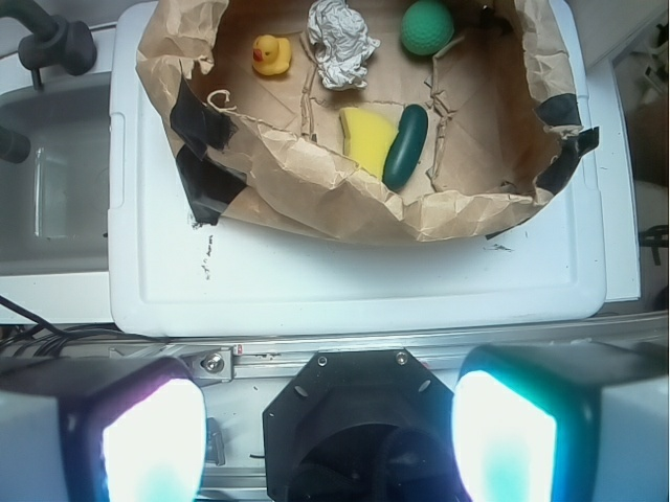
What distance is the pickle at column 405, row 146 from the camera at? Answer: About 26.2 cm.
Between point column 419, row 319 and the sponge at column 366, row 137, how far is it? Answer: About 15.4 cm.
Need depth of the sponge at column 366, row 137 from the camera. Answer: About 26.3 cm.
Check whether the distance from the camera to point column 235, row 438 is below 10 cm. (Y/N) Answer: N.
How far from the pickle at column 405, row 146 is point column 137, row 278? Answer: About 25.0 cm.
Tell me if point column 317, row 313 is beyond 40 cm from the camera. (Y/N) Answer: N.
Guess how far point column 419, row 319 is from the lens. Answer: About 28.9 cm.
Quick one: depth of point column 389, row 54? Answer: About 28.8 cm.
